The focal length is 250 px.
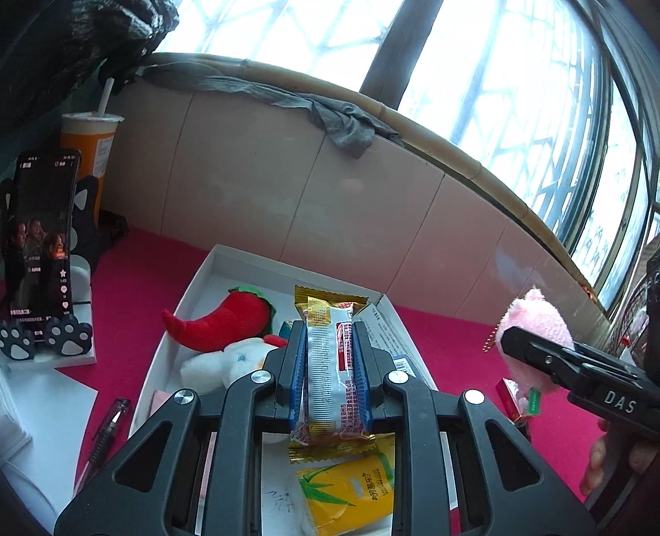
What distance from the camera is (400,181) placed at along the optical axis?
0.355m

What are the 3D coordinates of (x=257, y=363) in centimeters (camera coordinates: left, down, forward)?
(4.7, 6.3, 16.0)

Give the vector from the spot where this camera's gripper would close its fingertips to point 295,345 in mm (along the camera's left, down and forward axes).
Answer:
(12, -4, -32)

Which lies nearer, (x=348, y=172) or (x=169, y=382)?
(x=169, y=382)

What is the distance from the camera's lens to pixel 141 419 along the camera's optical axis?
0.330ft

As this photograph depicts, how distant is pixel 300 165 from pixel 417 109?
0.383m

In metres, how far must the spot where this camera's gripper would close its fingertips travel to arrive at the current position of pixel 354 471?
0.103

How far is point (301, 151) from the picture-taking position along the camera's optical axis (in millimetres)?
316

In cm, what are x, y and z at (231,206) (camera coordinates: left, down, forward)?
(13.5, -9.0, 33.5)

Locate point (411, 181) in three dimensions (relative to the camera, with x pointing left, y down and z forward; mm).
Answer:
(-129, -136, 357)

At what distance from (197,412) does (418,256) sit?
0.416 metres

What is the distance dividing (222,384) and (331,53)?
626 millimetres

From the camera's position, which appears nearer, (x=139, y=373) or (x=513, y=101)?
(x=139, y=373)

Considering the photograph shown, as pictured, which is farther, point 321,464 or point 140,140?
point 140,140

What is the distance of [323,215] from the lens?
363 mm

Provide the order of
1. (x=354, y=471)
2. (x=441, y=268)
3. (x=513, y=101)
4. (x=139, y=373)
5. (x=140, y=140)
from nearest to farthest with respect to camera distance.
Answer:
1. (x=354, y=471)
2. (x=139, y=373)
3. (x=140, y=140)
4. (x=441, y=268)
5. (x=513, y=101)

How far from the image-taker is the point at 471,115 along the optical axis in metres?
0.514

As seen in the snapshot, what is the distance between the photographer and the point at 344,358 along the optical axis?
0.105 meters

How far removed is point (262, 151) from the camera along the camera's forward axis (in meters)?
0.306

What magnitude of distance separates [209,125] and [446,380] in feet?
1.583

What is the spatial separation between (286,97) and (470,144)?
540 millimetres

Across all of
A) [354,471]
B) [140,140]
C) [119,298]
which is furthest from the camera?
[140,140]

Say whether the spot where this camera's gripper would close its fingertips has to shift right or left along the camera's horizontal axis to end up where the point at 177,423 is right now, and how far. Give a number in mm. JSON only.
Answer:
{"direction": "left", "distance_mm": 41}

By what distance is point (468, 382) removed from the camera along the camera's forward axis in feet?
1.051

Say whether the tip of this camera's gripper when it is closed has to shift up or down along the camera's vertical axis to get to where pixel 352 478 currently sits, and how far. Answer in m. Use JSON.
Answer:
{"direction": "down", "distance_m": 0.103}

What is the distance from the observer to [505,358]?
0.129 m

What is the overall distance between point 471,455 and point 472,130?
0.746 m
